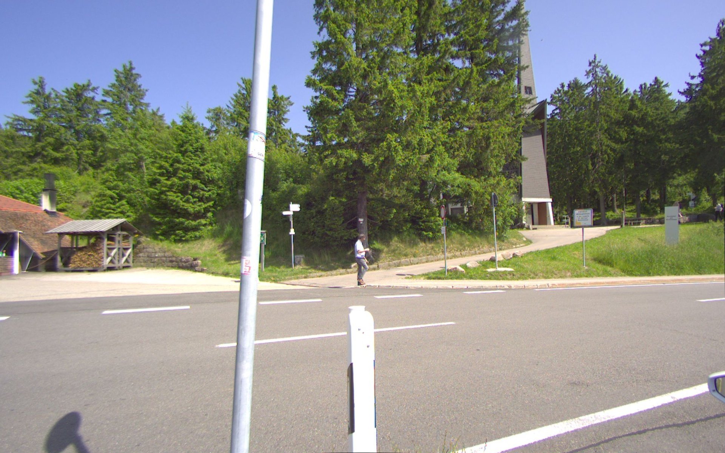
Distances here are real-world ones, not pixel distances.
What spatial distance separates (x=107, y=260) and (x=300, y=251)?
449 inches

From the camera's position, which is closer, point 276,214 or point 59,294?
point 59,294

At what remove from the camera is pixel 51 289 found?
11.5 m

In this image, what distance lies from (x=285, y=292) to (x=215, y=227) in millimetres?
15522

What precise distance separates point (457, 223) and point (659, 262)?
427 inches

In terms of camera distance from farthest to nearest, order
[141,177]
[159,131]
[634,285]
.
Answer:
[159,131], [141,177], [634,285]

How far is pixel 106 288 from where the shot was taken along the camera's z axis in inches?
450

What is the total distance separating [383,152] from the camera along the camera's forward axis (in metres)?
16.8

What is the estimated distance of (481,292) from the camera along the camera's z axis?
34.0 ft

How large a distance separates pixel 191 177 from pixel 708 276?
2791 cm

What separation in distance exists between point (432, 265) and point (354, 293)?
836 centimetres

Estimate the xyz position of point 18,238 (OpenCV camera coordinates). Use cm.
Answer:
(-2055, 54, 2203)

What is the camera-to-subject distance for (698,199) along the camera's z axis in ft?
172

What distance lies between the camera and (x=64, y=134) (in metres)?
51.6

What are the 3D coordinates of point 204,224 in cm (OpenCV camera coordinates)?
(-1047, -28, 2414)

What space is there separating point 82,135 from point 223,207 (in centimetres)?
4307

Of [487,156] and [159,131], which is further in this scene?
[159,131]

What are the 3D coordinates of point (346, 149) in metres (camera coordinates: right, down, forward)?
(-0.83, -3.41, 16.52)

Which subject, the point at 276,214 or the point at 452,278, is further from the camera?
the point at 276,214

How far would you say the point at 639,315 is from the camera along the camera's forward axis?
287 inches

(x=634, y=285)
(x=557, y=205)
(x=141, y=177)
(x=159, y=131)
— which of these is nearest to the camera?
(x=634, y=285)

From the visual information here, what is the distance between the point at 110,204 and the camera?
2492cm

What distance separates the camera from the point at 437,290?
420 inches
